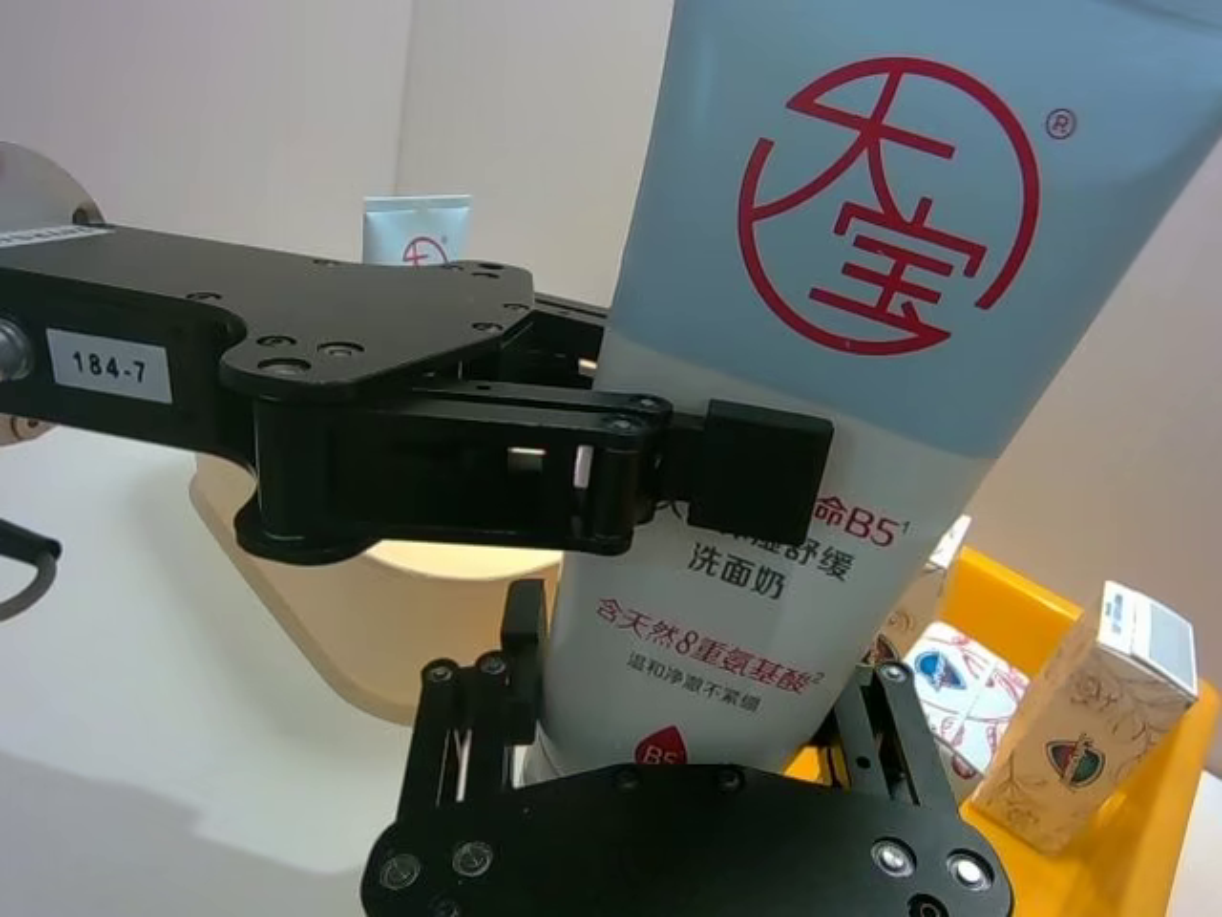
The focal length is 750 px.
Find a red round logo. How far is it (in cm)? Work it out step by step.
Location: (875, 306)
Endpoints: (739, 206), (1039, 206)
Apparent span = 1039 - 739 = 300 px
True span: about 3.2 cm
Depth = focal length * true span / apparent span = 750 * 3.2 / 300 = 8.0 cm
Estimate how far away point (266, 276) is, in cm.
12.8
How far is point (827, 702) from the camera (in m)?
0.126
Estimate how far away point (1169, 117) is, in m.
0.072
